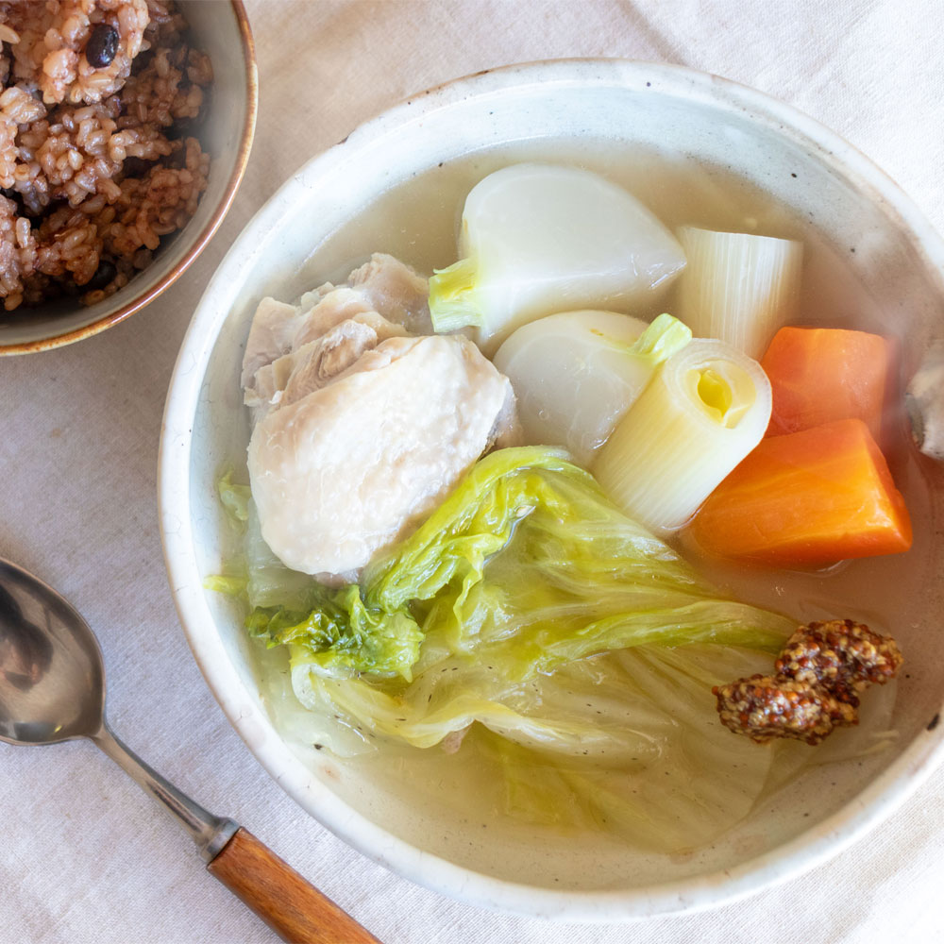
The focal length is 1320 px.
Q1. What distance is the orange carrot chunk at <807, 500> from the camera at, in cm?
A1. From the viewpoint of this photo, the orange carrot chunk at <807, 500> is 28.4 centimeters away.

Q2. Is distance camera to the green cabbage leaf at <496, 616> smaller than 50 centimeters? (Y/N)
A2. Y

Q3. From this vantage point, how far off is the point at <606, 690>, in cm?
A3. The distance from the camera to the point at <606, 690> comes out to 29.1 centimeters.

